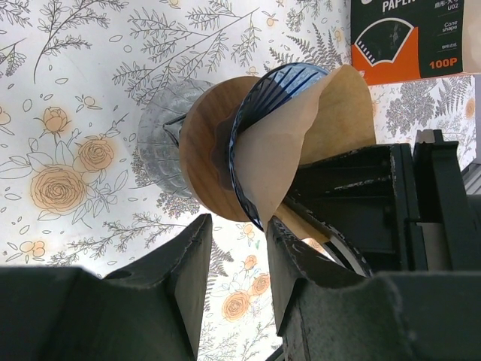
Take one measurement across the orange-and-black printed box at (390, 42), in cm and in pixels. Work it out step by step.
Real size ≈ 12.6 cm
Edges: (351, 42), (461, 42)
Size in the image = 461 − 351 = 110 px
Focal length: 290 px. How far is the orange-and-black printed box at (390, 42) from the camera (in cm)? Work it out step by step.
Depth = focal length × real size / size in the image = 290 × 12.6 / 110 = 33.2 cm
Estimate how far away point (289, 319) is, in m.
0.085
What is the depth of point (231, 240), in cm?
33.9
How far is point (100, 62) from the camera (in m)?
0.239
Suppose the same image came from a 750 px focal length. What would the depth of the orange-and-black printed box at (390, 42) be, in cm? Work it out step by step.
Depth = focal length × real size / size in the image = 750 × 12.6 / 110 = 85.9 cm
